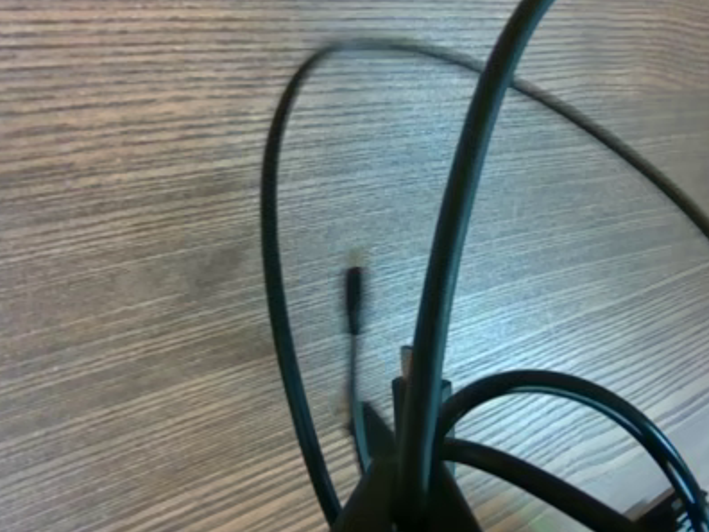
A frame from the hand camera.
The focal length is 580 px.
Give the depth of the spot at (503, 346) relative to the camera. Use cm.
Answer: approx. 29.4 centimetres
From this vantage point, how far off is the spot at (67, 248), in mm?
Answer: approx. 180 millimetres
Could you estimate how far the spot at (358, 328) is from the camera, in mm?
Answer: approx. 244 millimetres
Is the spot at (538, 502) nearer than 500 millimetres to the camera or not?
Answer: yes
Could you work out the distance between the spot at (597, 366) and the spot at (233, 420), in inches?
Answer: approx. 9.1 inches
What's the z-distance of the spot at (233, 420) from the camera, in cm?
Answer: approx. 22.7 centimetres
